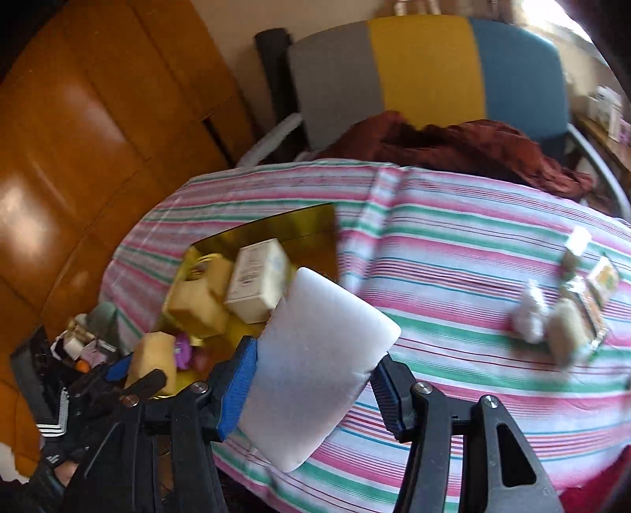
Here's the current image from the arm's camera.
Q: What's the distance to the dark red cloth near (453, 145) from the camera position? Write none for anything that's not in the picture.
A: 399 mm
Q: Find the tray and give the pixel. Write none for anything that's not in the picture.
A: (307, 224)
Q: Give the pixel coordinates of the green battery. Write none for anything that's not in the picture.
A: none
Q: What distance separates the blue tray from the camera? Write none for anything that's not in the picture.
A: none
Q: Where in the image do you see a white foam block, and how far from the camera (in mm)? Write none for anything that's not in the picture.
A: (315, 362), 102 mm
